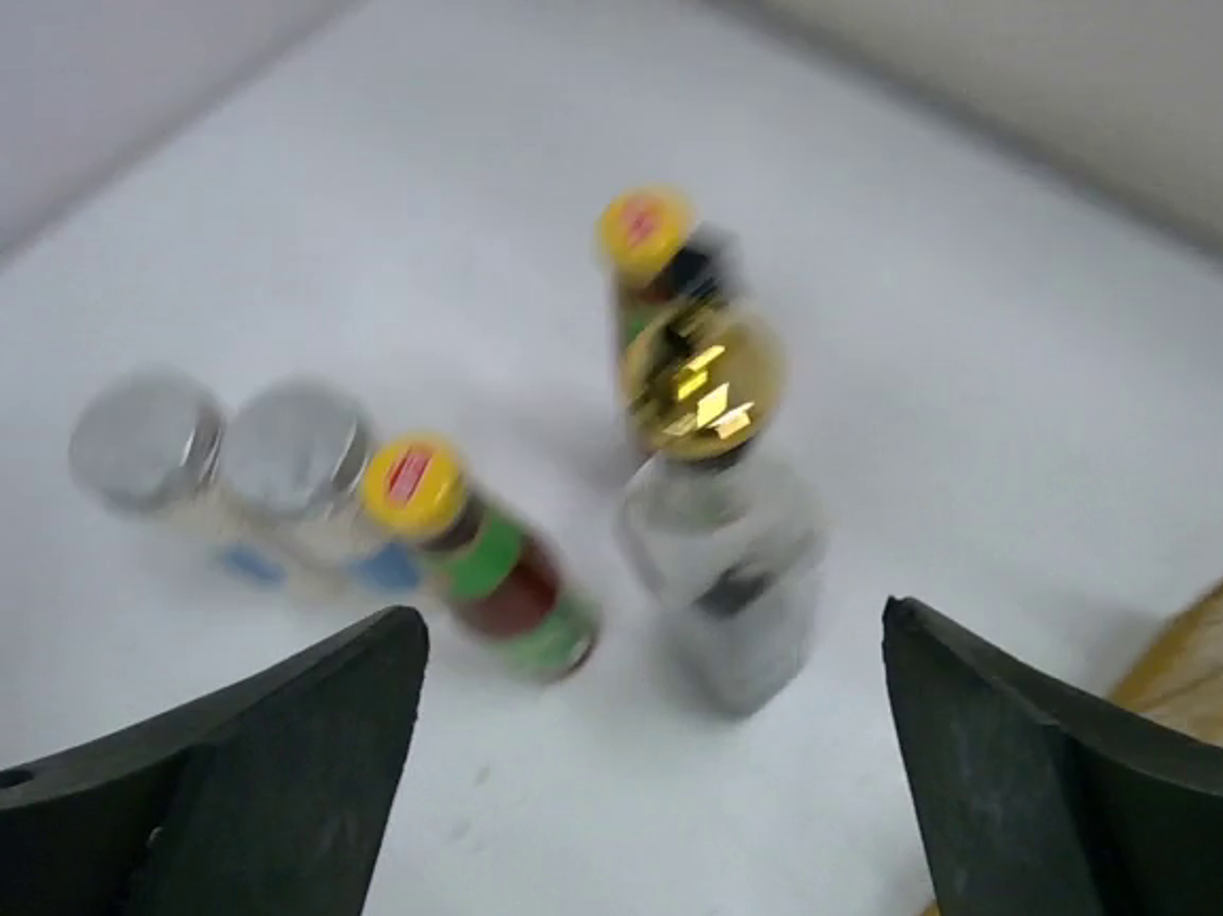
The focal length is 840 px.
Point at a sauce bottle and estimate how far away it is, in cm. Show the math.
Location: (492, 571)
Endpoints: (439, 596), (518, 520)
Size in the image = √((518 - 439)² + (596 - 520)²) = 110 px
Physical size ≈ 4.0 cm
Depth = focal length × physical size / size in the image = 840 × 4.0 / 110 = 30.5 cm
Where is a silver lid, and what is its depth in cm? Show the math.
Location: (149, 435)
Endpoints: (126, 509), (163, 371)
Size in the image = √((163 - 126)² + (509 - 371)²) = 143 px
Physical size ≈ 5.9 cm
Depth = focal length × physical size / size in the image = 840 × 5.9 / 143 = 34.7 cm
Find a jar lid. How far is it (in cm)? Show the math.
Location: (412, 488)
Endpoints: (361, 486), (467, 486)
Size in the image = 467 - 361 = 106 px
Physical size ≈ 3.4 cm
Depth = focal length × physical size / size in the image = 840 × 3.4 / 106 = 26.9 cm
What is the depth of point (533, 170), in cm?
57.4
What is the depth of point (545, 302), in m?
0.527
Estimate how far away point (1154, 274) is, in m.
0.488
